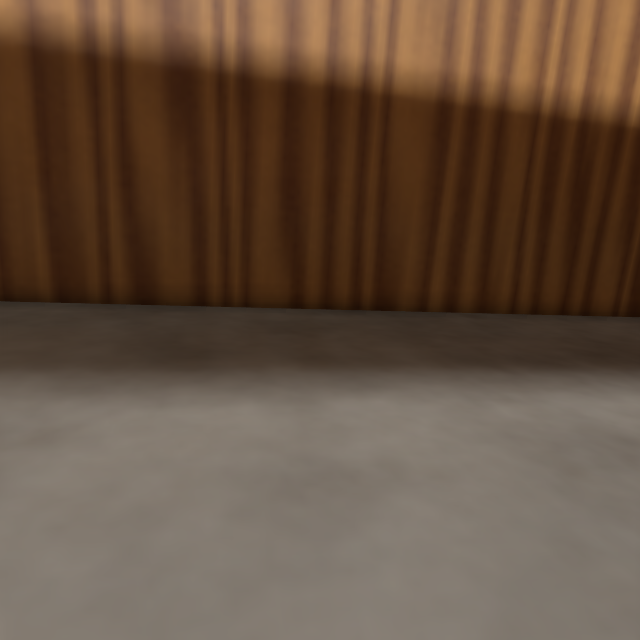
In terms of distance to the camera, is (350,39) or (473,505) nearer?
(473,505)

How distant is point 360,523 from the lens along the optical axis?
0.265 metres

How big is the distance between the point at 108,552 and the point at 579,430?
1.189 ft

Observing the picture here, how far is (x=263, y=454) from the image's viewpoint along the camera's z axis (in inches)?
12.92

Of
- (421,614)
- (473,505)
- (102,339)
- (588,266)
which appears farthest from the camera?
(588,266)

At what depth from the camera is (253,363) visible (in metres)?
0.504

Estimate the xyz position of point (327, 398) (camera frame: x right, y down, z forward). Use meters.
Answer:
(0.007, 0.070, 0.430)

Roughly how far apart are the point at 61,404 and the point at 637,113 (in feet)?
3.123

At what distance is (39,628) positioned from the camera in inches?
7.42

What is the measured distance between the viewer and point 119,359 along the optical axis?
0.486 meters

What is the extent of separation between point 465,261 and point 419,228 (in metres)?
0.103

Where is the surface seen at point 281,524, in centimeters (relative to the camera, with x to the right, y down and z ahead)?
(-2.1, 10.9, 25.9)

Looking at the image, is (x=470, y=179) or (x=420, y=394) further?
(x=470, y=179)

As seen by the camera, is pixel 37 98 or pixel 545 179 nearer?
pixel 37 98

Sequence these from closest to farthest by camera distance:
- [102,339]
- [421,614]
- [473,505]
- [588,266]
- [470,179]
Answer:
[421,614]
[473,505]
[102,339]
[470,179]
[588,266]

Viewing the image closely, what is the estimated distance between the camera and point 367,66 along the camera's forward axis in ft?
2.306

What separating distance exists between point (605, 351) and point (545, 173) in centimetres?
32.3

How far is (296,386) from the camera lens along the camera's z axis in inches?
17.77

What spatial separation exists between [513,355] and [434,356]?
0.110 meters

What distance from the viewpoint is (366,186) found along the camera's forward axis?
2.449 feet

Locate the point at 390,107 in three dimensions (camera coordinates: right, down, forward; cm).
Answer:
(10.6, -31.8, 72.5)

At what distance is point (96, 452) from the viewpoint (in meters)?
0.315

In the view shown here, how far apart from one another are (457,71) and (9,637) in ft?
2.654
